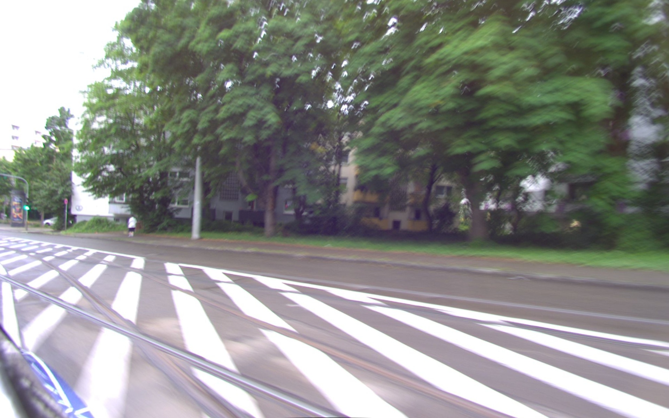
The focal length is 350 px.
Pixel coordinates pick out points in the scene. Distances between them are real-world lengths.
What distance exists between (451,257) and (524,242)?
11053mm

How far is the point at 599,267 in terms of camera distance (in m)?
10.2

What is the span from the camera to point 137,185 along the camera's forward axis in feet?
81.3

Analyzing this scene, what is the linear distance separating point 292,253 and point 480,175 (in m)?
9.18

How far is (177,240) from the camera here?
23.5m

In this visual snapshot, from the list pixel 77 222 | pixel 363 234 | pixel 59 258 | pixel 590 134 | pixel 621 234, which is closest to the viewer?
pixel 590 134

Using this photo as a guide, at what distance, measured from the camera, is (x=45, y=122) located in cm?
4062

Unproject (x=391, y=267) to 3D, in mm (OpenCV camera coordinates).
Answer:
(2061, 1948, 11601)

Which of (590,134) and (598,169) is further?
(598,169)

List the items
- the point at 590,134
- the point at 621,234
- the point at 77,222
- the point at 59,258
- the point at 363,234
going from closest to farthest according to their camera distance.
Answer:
the point at 590,134 → the point at 59,258 → the point at 621,234 → the point at 363,234 → the point at 77,222

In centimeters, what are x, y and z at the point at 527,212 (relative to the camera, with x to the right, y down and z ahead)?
(1469, 31, 2582)

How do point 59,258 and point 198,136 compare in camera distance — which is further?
point 198,136

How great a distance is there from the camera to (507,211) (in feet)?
85.9

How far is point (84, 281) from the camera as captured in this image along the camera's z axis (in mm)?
8118

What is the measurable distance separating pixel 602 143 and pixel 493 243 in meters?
5.82

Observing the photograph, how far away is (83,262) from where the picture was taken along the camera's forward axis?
11.9 metres

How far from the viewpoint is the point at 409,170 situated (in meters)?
19.0

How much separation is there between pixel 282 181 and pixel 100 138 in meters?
16.2

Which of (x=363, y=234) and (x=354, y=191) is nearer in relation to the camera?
(x=363, y=234)

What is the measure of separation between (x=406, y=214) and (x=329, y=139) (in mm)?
17650

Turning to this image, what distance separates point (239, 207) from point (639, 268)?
106ft

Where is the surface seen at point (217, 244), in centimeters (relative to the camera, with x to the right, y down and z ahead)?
(-638, 202, 1987)

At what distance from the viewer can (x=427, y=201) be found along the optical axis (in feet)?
99.3
